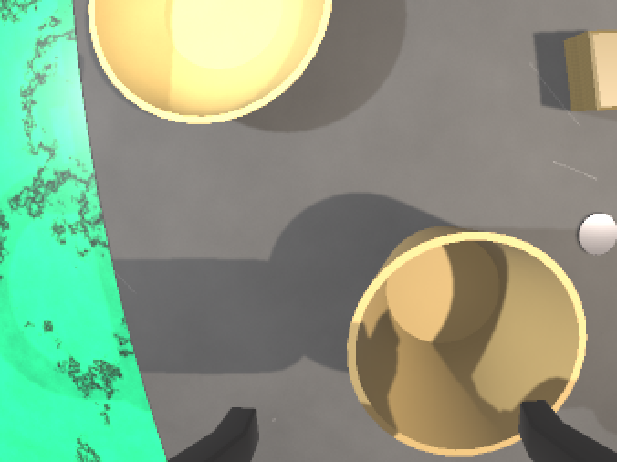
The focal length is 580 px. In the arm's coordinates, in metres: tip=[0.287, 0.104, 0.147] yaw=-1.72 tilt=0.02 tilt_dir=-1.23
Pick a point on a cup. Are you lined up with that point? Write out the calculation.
Cup: pixel (464, 340)
Spot straight below the gripper: (383, 347)
Offset right in the image ≈ 0.041 m
Offset up in the image ≈ -0.011 m
Image right, in the arm's axes = (cos(yaw), sin(yaw)) = (cos(-1.72), sin(-1.72)) = (-0.149, -0.989)
Image up, in the arm's axes = (-sin(yaw), cos(yaw)) = (0.989, -0.149)
Move = offset right × image right + offset up × image up = 0.041 × (-0.149, -0.989) + (-0.011) × (0.989, -0.149) = (-0.017, -0.039) m
Target = tip + move = (0.287, 0.104) + (-0.017, -0.039) = (0.270, 0.065) m
Length of the move = √((-0.017)² + (-0.039)²) = 0.043 m
Lined up (within 0.02 m)? 0.043 ≥ 0.02, so no
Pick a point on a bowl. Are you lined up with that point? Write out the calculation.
Bowl: pixel (210, 0)
Spot straight below the gripper: (383, 347)
Offset right in the image ≈ -0.079 m
Offset up in the image ≈ 0.160 m
Image right, in the arm's axes = (cos(yaw), sin(yaw)) = (cos(-1.72), sin(-1.72)) = (-0.149, -0.989)
Image up, in the arm's axes = (-sin(yaw), cos(yaw)) = (0.989, -0.149)
Move = offset right × image right + offset up × image up = -0.079 × (-0.149, -0.989) + 0.160 × (0.989, -0.149) = (0.170, 0.054) m
Target = tip + move = (0.287, 0.104) + (0.170, 0.054) = (0.457, 0.158) m
Length of the move = √(0.170² + 0.054²) = 0.178 m
Lined up (within 0.02 m)? 0.178 ≥ 0.02, so no
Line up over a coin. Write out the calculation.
Coin: pixel (597, 234)
Spot straight below the gripper: (383, 347)
Offset right in the image ≈ 0.111 m
Offset up in the image ≈ 0.040 m
Image right, in the arm's axes = (cos(yaw), sin(yaw)) = (cos(-1.72), sin(-1.72)) = (-0.149, -0.989)
Image up, in the arm's axes = (-sin(yaw), cos(yaw)) = (0.989, -0.149)
Move = offset right × image right + offset up × image up = 0.111 × (-0.149, -0.989) + 0.040 × (0.989, -0.149) = (0.023, -0.116) m
Target = tip + move = (0.287, 0.104) + (0.023, -0.116) = (0.310, -0.012) m
Length of the move = √(0.023² + (-0.116)²) = 0.118 m
Lined up before moving (within 0.02 m)? 0.118 ≥ 0.02, so no
